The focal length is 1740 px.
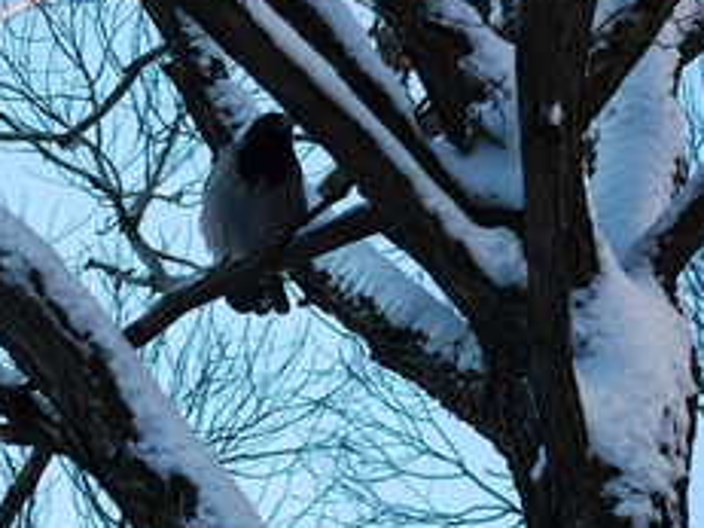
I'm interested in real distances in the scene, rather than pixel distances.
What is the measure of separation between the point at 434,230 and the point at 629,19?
44.3 inches

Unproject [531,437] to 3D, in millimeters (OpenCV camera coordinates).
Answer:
(421, 406, 4153)

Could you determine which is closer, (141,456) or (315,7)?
(141,456)

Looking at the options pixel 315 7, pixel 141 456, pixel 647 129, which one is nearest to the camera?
pixel 141 456

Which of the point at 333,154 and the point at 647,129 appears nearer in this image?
the point at 333,154

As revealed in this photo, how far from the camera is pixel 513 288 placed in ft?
13.4

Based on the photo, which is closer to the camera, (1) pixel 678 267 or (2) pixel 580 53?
(2) pixel 580 53

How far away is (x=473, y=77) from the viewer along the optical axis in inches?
184

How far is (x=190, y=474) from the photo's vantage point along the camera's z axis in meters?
3.44

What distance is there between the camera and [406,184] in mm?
3915

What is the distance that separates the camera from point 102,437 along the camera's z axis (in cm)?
348

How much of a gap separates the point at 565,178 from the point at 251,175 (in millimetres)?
2727

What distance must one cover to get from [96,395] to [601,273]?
4.33ft

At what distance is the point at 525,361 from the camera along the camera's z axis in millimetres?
4141

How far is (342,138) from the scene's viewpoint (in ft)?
12.4

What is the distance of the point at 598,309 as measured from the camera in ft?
13.6

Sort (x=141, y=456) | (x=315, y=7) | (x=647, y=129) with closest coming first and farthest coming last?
(x=141, y=456), (x=315, y=7), (x=647, y=129)

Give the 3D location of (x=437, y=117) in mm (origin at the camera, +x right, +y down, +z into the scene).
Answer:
(248, -425, 5070)

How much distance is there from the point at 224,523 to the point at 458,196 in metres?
1.25

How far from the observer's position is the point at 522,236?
392 centimetres

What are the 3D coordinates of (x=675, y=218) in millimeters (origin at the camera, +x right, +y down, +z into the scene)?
(801, -115, 4372)

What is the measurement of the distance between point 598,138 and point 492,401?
142cm

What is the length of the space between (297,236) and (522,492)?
82cm
